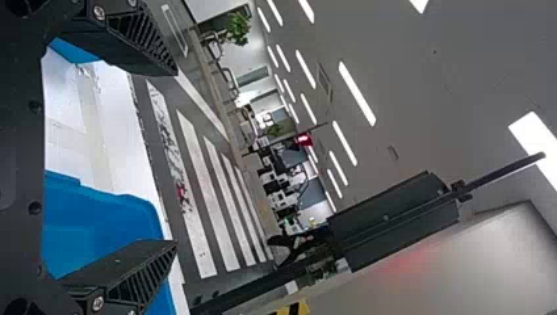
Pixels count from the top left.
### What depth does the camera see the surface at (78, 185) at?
About 0.34 m.

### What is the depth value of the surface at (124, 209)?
Estimated at 0.43 m.

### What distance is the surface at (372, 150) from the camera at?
Roughly 5.34 m.

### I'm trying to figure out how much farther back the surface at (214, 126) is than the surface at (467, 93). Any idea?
Something like 3.75 m.

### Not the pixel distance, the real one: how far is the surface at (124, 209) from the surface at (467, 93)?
It's about 2.79 m.

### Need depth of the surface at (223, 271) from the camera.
Somewhere near 3.09 m.

